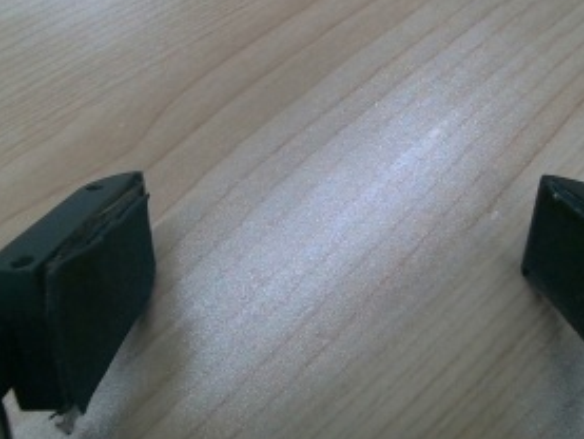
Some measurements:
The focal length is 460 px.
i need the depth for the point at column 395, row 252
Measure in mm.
104 millimetres
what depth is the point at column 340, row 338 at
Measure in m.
0.097 metres
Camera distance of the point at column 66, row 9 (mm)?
134 millimetres
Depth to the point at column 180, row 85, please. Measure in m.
0.123 metres
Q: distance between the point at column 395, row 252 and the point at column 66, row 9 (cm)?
11.7 centimetres
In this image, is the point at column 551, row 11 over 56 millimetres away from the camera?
yes
